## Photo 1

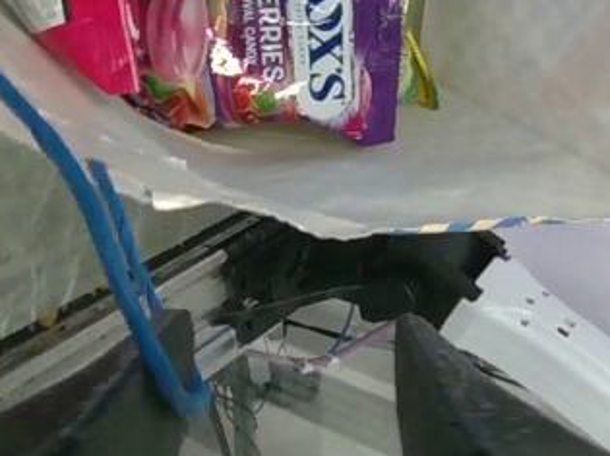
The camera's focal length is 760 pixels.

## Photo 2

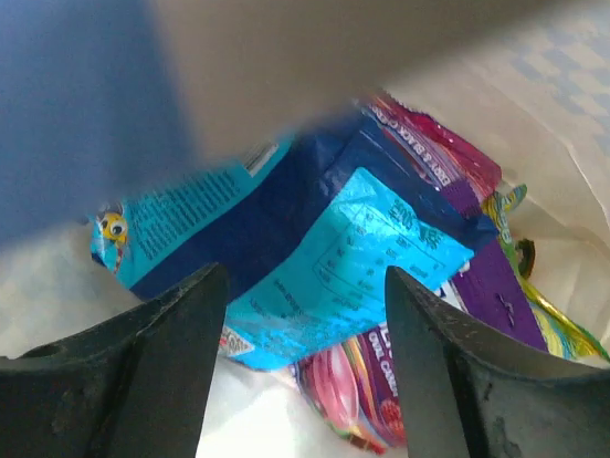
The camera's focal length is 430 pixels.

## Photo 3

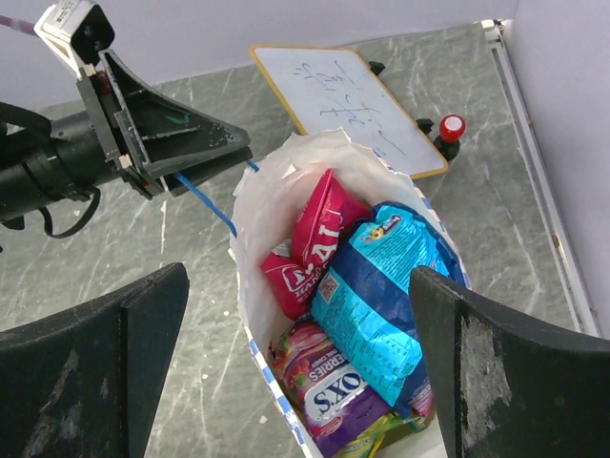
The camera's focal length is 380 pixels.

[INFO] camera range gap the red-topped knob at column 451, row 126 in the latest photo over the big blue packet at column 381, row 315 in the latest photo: 128mm
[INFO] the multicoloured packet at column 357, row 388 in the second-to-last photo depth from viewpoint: 239mm
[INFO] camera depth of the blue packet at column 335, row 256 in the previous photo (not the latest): 195mm
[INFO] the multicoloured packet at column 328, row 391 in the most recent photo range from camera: 398mm
